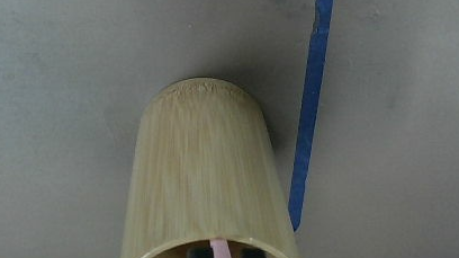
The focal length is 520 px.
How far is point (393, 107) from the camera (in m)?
0.319
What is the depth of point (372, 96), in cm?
31.5
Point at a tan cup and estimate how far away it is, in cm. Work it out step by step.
Pixel: (204, 178)
Edge pixels: (127, 213), (278, 183)
Span in pixels = √((278 - 127)² + (213 - 183)²) = 154 px
Physical span ≈ 7.3 cm
Depth = focal length × physical span / span in pixels = 520 × 7.3 / 154 = 24.6 cm
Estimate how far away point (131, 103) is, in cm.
31.6
